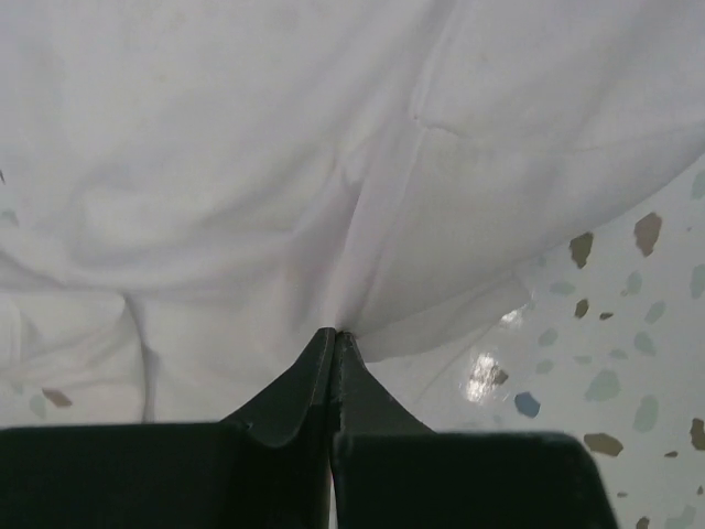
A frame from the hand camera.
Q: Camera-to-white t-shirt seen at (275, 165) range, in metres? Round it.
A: 0.23 m.
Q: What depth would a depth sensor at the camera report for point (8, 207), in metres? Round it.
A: 0.27 m.
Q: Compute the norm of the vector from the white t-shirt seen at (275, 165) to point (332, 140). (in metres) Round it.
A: 0.03 m.
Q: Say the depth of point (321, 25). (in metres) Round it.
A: 0.21 m.
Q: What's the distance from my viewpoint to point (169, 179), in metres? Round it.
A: 0.24 m.
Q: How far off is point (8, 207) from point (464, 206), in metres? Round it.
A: 0.28 m.
